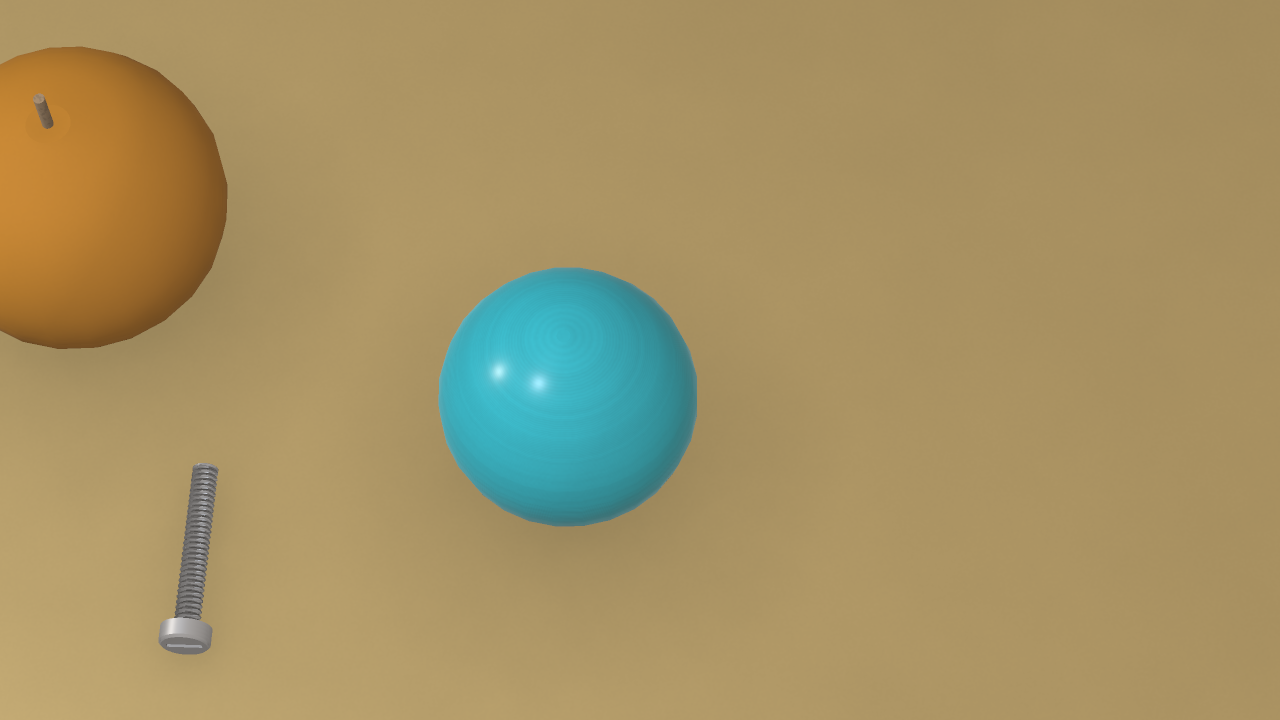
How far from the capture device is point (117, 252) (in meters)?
0.642

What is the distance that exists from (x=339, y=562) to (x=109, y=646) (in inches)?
2.11

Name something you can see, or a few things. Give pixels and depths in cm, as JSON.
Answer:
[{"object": "bolt", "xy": [193, 569], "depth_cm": 65.2}]

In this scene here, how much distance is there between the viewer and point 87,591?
65.9 centimetres

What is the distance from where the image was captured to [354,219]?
2.305 feet

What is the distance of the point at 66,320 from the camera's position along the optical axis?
65.0cm

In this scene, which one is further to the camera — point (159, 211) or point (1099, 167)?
point (1099, 167)

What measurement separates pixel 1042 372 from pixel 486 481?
136 millimetres

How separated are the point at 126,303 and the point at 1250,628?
257mm

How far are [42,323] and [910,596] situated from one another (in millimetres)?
201

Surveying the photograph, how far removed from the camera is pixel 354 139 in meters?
0.713

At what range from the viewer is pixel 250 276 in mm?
696

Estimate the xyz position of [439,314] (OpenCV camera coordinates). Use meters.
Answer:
(-0.047, -0.011, 0.690)

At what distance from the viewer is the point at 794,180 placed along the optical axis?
706 millimetres

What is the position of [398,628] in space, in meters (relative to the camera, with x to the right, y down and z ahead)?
(-0.053, 0.059, 0.654)

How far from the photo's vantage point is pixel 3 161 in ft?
2.097

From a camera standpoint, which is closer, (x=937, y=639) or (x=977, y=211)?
(x=937, y=639)
